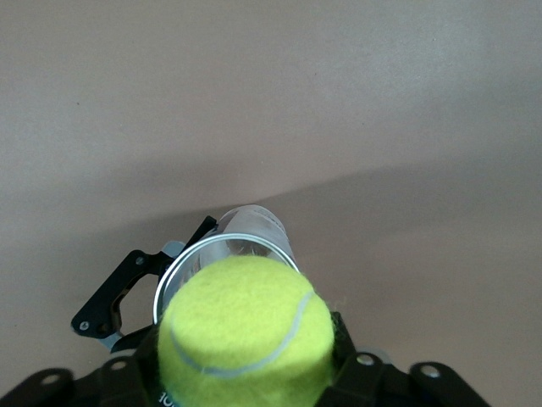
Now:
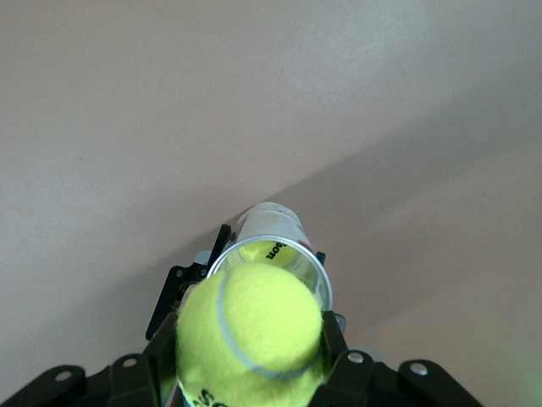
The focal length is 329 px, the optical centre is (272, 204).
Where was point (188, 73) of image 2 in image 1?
[216, 48]
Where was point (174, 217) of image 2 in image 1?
[159, 193]
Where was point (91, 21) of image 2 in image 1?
out of view
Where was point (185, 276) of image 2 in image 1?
[146, 266]
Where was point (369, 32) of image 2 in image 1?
[417, 63]
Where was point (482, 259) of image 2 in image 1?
[456, 325]
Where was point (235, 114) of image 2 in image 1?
[252, 105]
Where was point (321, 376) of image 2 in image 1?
moved
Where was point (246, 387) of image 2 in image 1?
moved
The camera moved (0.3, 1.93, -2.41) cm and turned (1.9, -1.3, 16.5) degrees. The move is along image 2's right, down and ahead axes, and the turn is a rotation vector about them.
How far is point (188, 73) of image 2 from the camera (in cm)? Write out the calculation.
Match in image 1: (216, 48)
Lens distortion: small
Without the rotation = (216, 48) rotated by (-1.9, 1.3, -16.5) degrees = (185, 82)
Shift in y = 82 - 73 = 9 px, too small to triangulate
Depth by eye ≈ 35.4 cm
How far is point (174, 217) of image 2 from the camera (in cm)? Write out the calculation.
Match in image 1: (159, 193)
Lens distortion: small
Without the rotation = (159, 193) rotated by (-1.9, 1.3, -16.5) degrees = (170, 235)
Shift in y = 235 - 217 = 18 px
Pixels from centre = 235 - 204 = 31 px
Depth = (focal length × move down - pixels from centre × move ahead) / shift = (329 × 1.93 - 31 × (-2.41)) / 18 = (634.97 - (-74.71)) / 18 = 709.68 / 18 = 39.4 cm
